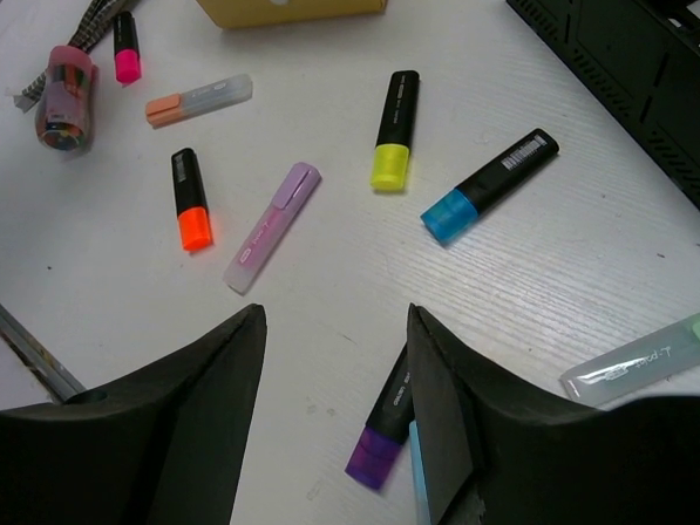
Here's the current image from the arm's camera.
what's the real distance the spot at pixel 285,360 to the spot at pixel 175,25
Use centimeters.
41.4 cm
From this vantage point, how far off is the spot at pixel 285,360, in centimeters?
34.4 cm
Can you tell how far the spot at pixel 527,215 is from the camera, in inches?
12.5 in
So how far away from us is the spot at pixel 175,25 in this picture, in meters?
0.521 m
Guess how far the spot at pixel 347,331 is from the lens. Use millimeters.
335 mm
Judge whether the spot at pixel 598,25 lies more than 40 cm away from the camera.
no
